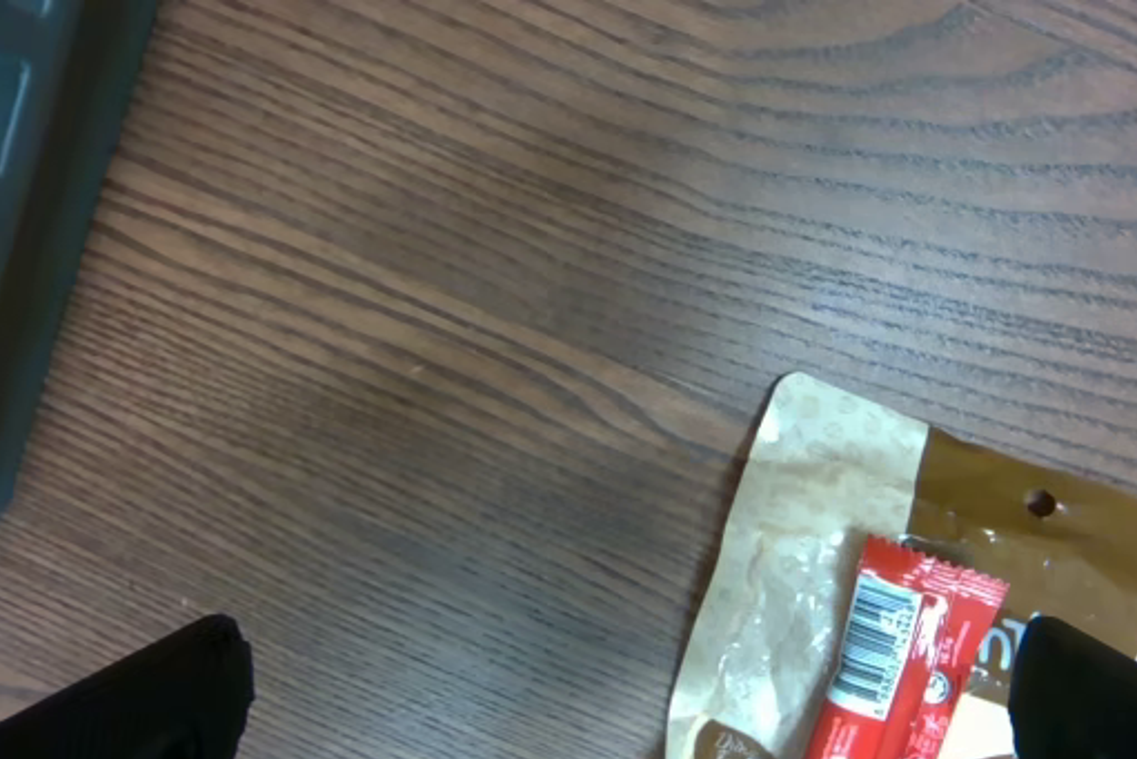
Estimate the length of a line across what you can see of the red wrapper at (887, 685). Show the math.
Actual size ≈ 2.9 cm
Endpoints: (836, 669), (952, 707)
Size in pixels = √((952 - 836)² + (707 - 669)²) = 122 px
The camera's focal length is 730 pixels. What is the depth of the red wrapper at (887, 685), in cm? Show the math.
Depth = focal length · actual size / size in pixels = 730 · 2.9 / 122 = 17.4 cm
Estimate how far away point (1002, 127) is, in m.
0.189
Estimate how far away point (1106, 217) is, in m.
0.190
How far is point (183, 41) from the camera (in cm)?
19.8
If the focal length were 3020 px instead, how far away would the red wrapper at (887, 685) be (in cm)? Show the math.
Depth = focal length · actual size / size in pixels = 3020 · 2.9 / 122 = 71.8 cm
